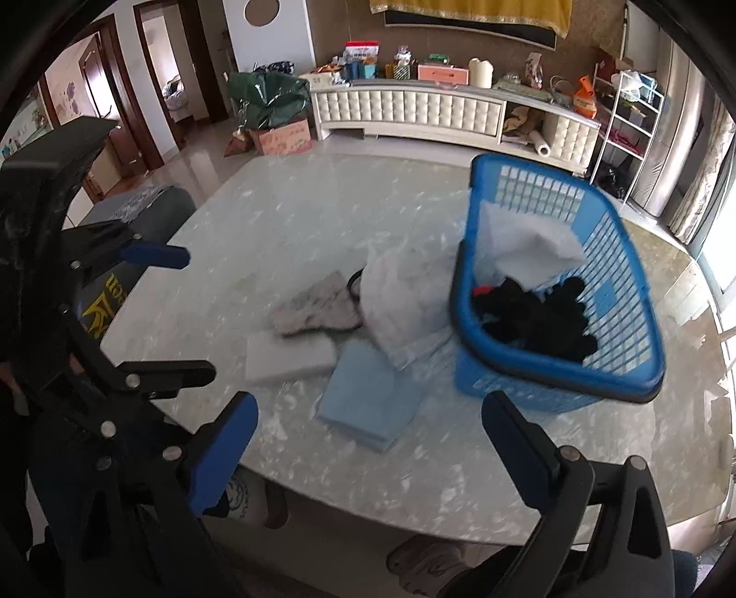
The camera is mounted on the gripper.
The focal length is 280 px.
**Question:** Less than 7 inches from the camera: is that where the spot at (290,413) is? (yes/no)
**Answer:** No.

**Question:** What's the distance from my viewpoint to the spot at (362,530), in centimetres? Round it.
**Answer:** Around 46 centimetres.

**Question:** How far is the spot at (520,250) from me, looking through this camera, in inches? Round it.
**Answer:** Around 10 inches.

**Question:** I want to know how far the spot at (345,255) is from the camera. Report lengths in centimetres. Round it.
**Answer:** Around 38 centimetres.

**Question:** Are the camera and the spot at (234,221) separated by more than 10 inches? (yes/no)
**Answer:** Yes.

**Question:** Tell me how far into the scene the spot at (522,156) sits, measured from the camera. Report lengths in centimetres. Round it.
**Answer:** Around 132 centimetres.

